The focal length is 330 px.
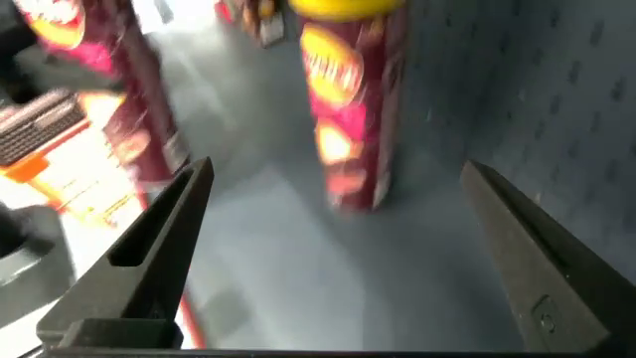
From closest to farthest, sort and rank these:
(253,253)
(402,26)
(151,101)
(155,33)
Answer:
(402,26) < (151,101) < (253,253) < (155,33)

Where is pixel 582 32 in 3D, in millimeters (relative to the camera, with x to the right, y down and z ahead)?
(164, -90, 198)

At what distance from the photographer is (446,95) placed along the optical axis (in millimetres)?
319

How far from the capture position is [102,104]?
23.8 centimetres

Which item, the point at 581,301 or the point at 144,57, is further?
the point at 144,57

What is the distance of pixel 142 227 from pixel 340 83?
0.156 metres

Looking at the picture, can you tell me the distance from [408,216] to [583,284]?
25.6 centimetres

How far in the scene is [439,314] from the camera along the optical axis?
10.48 inches

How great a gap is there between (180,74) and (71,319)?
51.8 cm

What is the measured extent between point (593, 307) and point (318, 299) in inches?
9.54

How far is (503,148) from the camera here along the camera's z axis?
293mm

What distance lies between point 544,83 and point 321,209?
0.216 m

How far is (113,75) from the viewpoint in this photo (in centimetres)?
21.8

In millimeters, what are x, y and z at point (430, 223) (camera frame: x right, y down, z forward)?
(111, 44, 315)

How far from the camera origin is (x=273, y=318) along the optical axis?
11.12 inches

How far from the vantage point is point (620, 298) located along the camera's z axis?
0.219 ft

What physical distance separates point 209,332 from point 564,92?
33.4cm

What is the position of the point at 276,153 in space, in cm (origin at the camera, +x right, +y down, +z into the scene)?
(-4.7, -2.9, 38.8)

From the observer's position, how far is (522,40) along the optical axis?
0.758 feet

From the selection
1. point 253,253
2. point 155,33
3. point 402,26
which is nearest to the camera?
point 402,26

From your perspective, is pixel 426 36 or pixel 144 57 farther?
pixel 426 36

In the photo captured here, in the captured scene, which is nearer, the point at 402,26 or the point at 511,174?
the point at 402,26

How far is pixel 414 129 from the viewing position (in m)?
0.383
